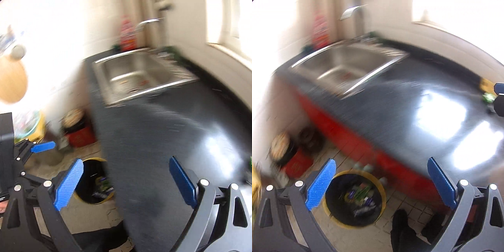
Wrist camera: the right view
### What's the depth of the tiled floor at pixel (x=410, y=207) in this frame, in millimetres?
741mm

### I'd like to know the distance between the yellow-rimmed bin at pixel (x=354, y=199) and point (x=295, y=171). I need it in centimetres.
60.2cm

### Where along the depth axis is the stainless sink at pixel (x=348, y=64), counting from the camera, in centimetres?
67.0cm

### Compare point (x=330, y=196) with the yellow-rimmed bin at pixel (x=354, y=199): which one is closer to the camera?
point (x=330, y=196)

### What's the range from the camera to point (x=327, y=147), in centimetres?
103.8cm

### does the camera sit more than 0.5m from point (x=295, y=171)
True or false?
true

